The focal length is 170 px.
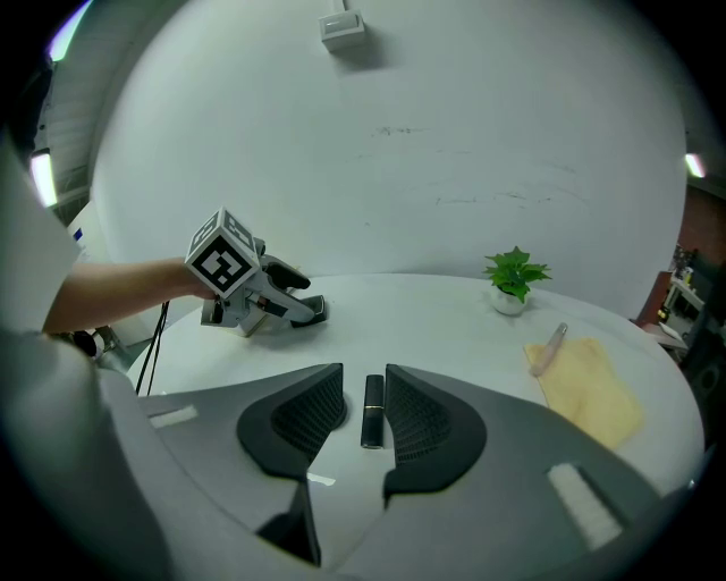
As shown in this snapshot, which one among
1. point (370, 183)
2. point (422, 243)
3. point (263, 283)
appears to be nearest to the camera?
point (263, 283)

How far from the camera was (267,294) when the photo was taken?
21.3 centimetres

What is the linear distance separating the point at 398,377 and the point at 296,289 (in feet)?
1.25

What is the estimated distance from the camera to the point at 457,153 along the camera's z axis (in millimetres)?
271

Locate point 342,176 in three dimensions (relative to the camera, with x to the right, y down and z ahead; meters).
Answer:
(-0.047, -0.234, 0.330)

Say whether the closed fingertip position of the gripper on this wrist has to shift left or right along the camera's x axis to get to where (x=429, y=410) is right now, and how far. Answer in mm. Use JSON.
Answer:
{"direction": "right", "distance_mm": 37}

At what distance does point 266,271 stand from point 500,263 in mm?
378

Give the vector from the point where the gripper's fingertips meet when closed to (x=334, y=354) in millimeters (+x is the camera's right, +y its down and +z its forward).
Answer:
(-36, 46, 128)

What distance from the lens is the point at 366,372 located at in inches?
8.00

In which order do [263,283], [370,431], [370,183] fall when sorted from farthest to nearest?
[370,183]
[263,283]
[370,431]

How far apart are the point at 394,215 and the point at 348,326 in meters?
0.25

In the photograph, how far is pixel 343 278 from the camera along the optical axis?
43.4 cm

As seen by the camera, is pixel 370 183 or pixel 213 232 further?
pixel 370 183

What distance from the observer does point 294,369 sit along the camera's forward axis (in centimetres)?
21.8

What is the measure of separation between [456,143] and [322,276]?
0.45m

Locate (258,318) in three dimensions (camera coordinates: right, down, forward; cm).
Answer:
(-21.5, 6.6, 31.3)

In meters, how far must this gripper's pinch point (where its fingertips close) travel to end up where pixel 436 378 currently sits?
0.05

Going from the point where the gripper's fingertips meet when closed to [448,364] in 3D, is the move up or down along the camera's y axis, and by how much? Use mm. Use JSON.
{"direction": "down", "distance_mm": 47}

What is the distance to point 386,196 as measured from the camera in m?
0.34

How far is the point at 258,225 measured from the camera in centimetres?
41.2

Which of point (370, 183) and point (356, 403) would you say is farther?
point (370, 183)

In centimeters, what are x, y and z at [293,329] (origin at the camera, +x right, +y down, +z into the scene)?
(-12.7, 7.9, 29.1)

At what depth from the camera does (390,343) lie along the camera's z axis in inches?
9.45

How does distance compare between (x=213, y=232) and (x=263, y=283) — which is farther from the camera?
(x=263, y=283)

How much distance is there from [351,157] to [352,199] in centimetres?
8.9

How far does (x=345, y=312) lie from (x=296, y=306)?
0.10 meters

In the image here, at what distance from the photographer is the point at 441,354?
208 millimetres
